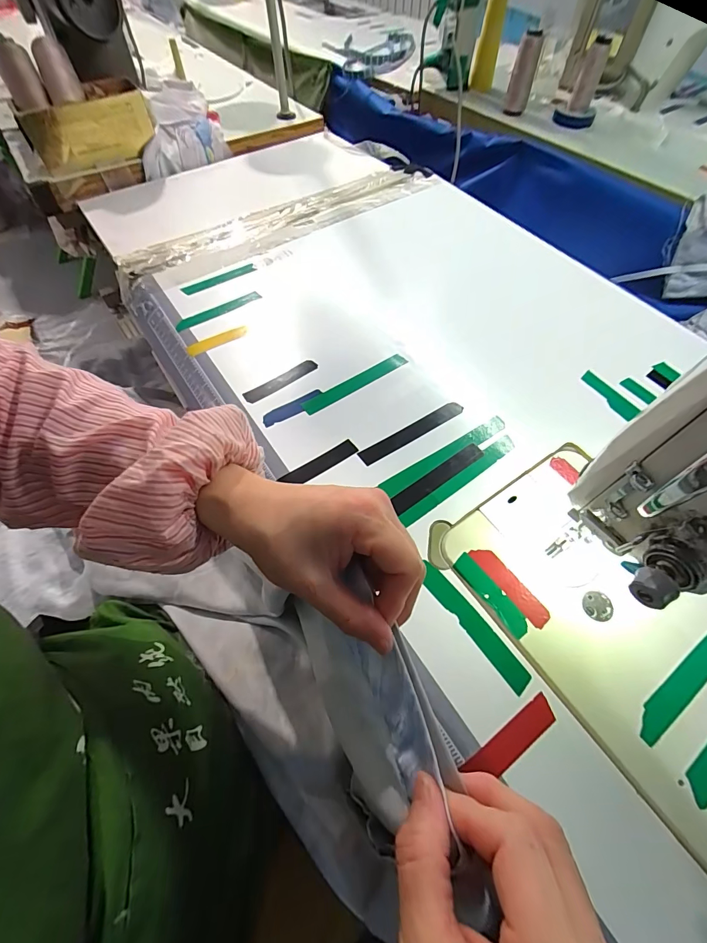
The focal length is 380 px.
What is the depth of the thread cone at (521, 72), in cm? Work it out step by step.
Edges: (536, 29), (511, 116)
True span ≈ 16.6 cm
Span in pixels = √((536 − 511)² + (116 − 29)²) = 91 px
Distance from the camera = focal length × true span / span in pixels = 380 × 16.6 / 91 = 69.3 cm
